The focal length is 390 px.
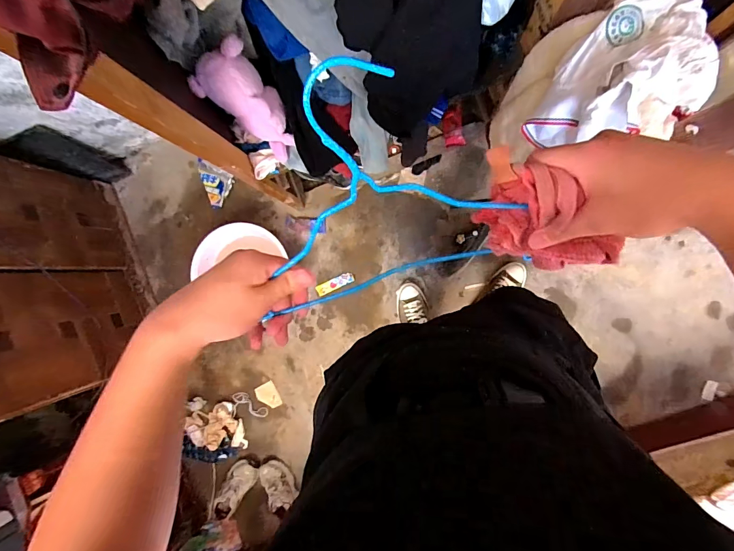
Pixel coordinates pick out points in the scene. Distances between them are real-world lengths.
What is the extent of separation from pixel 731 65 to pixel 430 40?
1.222 m

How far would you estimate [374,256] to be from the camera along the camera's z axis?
4.751 feet

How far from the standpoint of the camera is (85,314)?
1.282 meters

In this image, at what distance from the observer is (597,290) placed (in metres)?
1.303

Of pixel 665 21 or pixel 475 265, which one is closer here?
pixel 665 21

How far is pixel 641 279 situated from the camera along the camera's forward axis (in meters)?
1.275

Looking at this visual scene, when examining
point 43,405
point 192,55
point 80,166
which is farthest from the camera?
point 80,166

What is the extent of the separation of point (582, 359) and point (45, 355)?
1389 mm

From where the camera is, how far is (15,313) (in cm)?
104.7

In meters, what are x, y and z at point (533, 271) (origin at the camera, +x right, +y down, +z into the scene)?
(0.575, -0.012, 1.339)

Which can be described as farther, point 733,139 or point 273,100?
point 273,100

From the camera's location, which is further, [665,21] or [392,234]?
[392,234]

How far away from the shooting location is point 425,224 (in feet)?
4.552

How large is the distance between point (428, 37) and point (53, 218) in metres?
1.236

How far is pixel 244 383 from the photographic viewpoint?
1486 millimetres

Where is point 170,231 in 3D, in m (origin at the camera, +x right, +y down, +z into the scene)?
(-0.771, -0.173, 1.520)

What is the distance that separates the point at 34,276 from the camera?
1088 mm

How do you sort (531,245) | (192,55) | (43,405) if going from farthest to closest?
1. (43,405)
2. (192,55)
3. (531,245)

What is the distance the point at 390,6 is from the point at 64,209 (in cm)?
121.3

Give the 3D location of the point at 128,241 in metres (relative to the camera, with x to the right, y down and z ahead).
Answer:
(-0.929, -0.134, 1.515)

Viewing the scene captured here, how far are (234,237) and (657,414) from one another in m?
1.567

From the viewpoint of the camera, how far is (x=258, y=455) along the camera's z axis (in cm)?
146.2

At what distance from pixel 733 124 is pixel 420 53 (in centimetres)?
52.0
